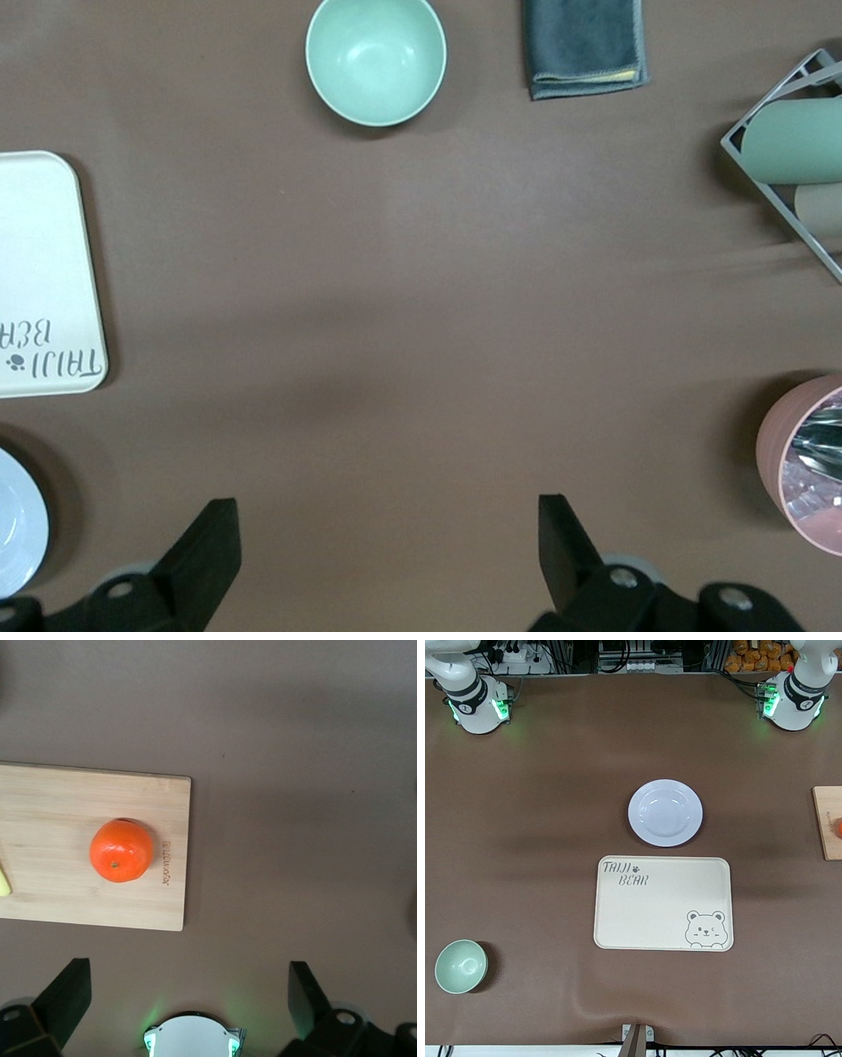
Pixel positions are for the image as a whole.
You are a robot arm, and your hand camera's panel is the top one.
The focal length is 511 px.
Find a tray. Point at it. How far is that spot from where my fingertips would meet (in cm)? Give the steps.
Where the fingertips would meet: at (390, 504), depth ≈ 16.4 cm
Tray: at (45, 265), depth ≈ 56.1 cm
Ahead = object depth − fingertip depth = 56.1 − 16.4 = 39.7 cm
Right of the fingertips ≈ -41.1 cm
Down from the fingertips ≈ -11.9 cm
Total distance = √(ahead² + right² + down²) = √(39.7² + (-41.1)² + (-11.9)²) = 58.4 cm
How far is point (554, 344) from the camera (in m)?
0.584
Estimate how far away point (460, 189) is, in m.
0.558
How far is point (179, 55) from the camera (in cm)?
53.4
